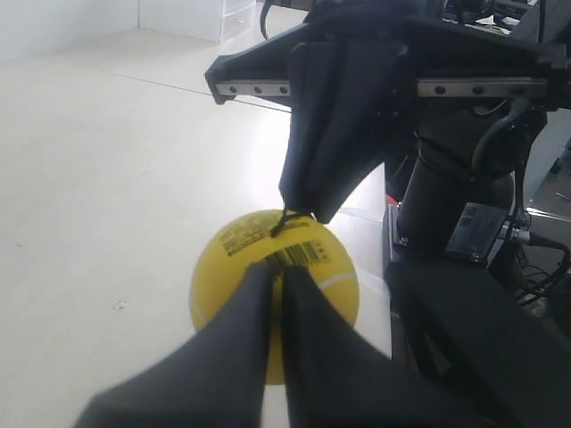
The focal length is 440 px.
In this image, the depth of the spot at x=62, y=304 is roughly 14.0 in.
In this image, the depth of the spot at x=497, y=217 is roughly 16.8 in.
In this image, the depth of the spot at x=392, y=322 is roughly 15.7 in.
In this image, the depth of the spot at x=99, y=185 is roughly 20.0 in.
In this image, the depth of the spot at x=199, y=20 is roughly 45.4 in.
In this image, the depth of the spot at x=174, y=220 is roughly 18.4 in.
